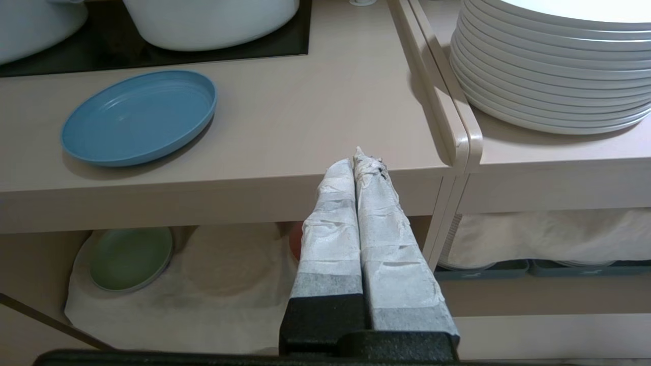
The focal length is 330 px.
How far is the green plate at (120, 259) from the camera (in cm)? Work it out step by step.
Real size: about 20.0 cm
Endpoints: (89, 261), (171, 258)
Size in pixels = sqrt((171 - 89)^2 + (261 - 258)^2) = 82 px
Distance = focal length * real size / size in pixels = 330 * 20.0 / 82 = 80.5 cm
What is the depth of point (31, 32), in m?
0.582
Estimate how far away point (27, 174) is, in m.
0.385
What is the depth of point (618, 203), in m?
0.405
